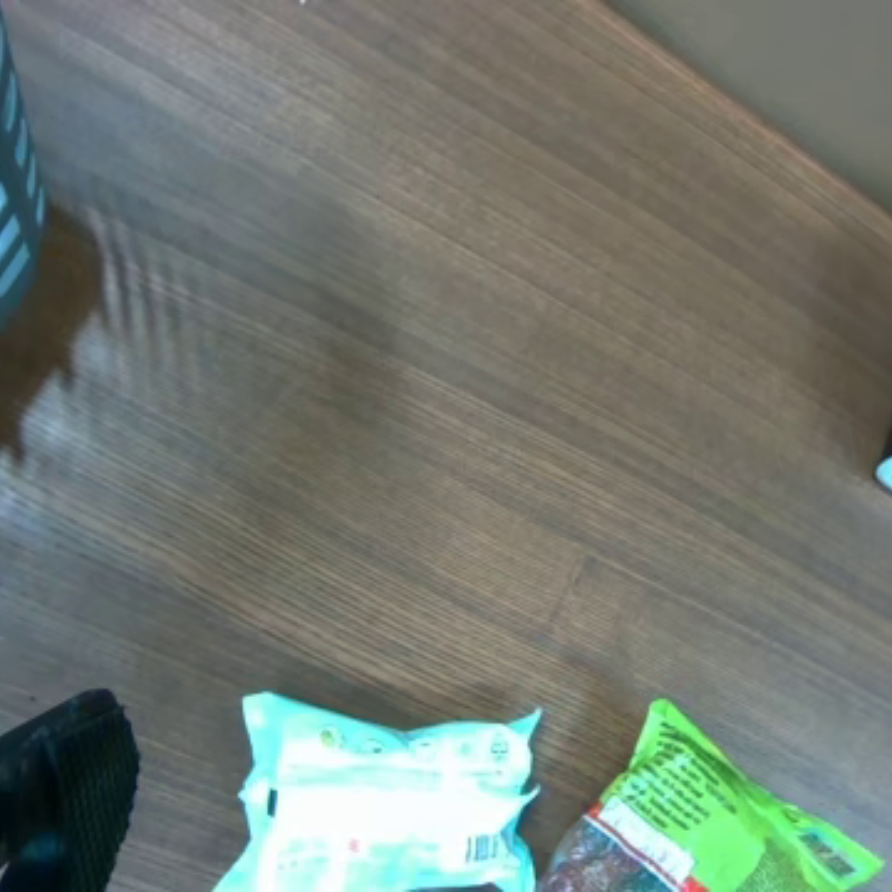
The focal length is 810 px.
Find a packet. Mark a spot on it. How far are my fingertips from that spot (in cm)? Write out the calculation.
Where the fingertips would meet: at (530, 733), depth: about 9.5 cm
Packet: at (382, 806), depth: about 31.2 cm
Ahead = object depth - fingertip depth = 31.2 - 9.5 = 21.7 cm
Right of the fingertips: about -6.0 cm
Down from the fingertips: about 10.6 cm
Straight-line distance = sqrt(ahead^2 + right^2 + down^2) = sqrt(21.7^2 + (-6.0)^2 + 10.6^2) = 24.9 cm
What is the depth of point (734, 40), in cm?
44.4
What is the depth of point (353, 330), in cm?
37.5
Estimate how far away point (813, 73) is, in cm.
44.0
